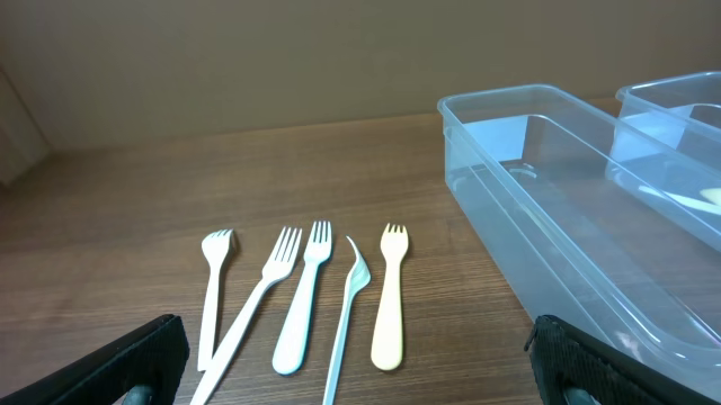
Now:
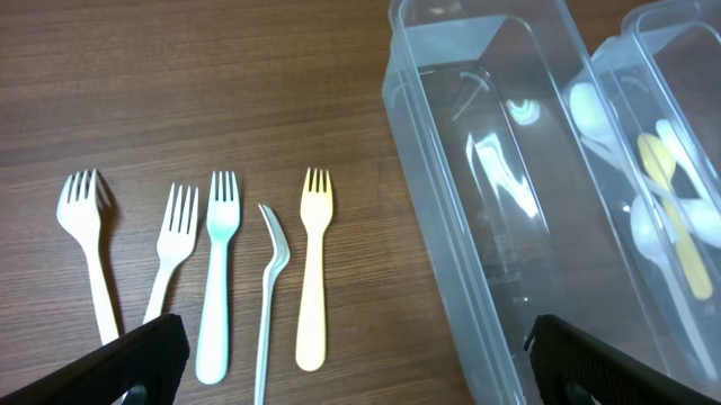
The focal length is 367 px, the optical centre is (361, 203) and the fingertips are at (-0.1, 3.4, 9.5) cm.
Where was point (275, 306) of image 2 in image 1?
[354, 315]
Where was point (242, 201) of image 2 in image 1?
[334, 244]
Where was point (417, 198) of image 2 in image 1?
[485, 233]
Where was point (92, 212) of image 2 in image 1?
[225, 243]
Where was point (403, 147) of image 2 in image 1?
[466, 200]
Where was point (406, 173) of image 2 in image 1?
[472, 222]
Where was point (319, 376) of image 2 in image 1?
[396, 380]
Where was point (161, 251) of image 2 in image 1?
[264, 273]
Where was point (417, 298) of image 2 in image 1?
[499, 314]
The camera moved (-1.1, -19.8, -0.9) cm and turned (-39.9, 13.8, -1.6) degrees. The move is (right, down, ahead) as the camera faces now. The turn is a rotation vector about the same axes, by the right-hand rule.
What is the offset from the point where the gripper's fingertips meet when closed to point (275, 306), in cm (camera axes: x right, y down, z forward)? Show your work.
Match in image 1: (354, 315)
Lens distortion: small
Without the rotation = (354, 315) rotated by (39.9, -13.8, 1.6) degrees = (258, 44)
Parallax in y = 44 - 306 = -262 px
Pixels from centre = 44 - 203 = -159 px
Depth = (focal length * move down - pixels from centre * move ahead) / parallax = (367 * (-19.8) - (-159) * (-0.9)) / (-262) = (-7266.6 - 143.1) / (-262) = -7409.7 / (-262) = 28.3 cm
Right of the camera = (x - centre x) * depth / focal length = (275 - 361) * 28.3 / 367 = -6.6 cm
Down from the camera = (y - centre y) * depth / focal length = (306 - 203) * 28.3 / 367 = 7.9 cm
Offset = (right, down, depth) - fingertips = (-6.6, 7.9, 28.3) - (-0.1, 3.4, 9.5) = (-6.5, 4.5, 18.8) cm
Between the fingers? no
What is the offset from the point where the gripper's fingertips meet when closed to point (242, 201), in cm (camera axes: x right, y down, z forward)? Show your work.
Match in image 1: (334, 244)
Lens distortion: small
Without the rotation = (334, 244) rotated by (39.9, -13.8, 1.6) degrees = (225, -50)
Parallax in y = -50 - 201 = -251 px
Pixels from centre = -50 - 203 = -253 px
Depth = (focal length * move down - pixels from centre * move ahead) / parallax = (367 * (-19.8) - (-253) * (-0.9)) / (-251) = (-7266.6 - 227.7) / (-251) = -7494.3 / (-251) = 29.9 cm
Right of the camera = (x - centre x) * depth / focal length = (242 - 361) * 29.9 / 367 = -9.7 cm
Down from the camera = (y - centre y) * depth / focal length = (201 - 203) * 29.9 / 367 = -0.2 cm
Offset = (right, down, depth) - fingertips = (-9.7, -0.2, 29.9) - (-0.1, 3.4, 9.5) = (-9.6, -3.6, 20.4) cm
Between the fingers? no
